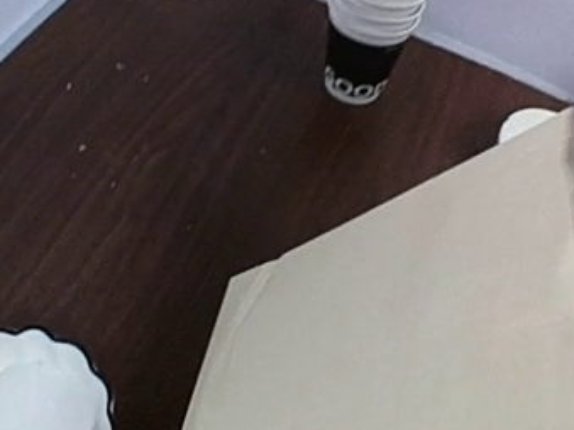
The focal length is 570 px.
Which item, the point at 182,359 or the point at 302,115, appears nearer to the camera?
the point at 182,359

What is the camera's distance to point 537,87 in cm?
69.7

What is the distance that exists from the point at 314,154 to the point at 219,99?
115mm

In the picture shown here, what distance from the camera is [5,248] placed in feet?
1.488

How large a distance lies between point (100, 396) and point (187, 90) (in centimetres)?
32.4

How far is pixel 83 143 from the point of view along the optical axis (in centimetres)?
51.9

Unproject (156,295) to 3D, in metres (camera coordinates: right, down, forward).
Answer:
(-0.105, 0.065, 0.449)

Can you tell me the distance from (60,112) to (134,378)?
282mm

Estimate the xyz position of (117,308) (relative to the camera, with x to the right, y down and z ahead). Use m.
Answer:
(-0.135, 0.076, 0.438)

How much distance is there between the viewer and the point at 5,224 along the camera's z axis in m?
0.464

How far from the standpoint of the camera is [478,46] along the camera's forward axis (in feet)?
2.285

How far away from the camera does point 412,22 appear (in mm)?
486

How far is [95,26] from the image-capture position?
1.992 ft

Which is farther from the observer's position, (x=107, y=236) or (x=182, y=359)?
(x=107, y=236)

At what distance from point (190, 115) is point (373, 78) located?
18.4 cm

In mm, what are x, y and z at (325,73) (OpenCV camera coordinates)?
(41, -147, 578)

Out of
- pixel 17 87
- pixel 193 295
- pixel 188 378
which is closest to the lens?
pixel 188 378

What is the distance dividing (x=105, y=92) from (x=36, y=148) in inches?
3.73

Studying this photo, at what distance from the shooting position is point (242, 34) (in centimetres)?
61.8

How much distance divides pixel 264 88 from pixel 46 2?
1.031 feet

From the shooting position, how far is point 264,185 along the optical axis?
1.692 ft

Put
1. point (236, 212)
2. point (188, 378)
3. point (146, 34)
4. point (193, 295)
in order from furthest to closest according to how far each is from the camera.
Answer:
point (146, 34)
point (236, 212)
point (193, 295)
point (188, 378)

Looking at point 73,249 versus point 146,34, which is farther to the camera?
point 146,34
